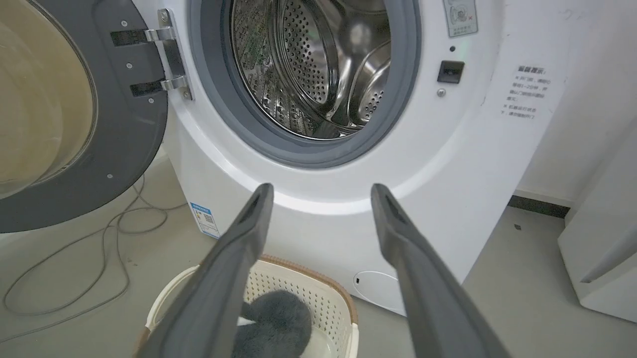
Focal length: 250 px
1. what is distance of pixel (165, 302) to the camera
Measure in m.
0.412 m.
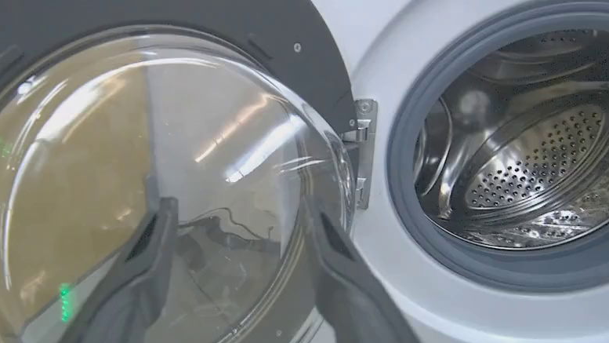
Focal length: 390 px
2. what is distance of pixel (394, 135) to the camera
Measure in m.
0.480 m.
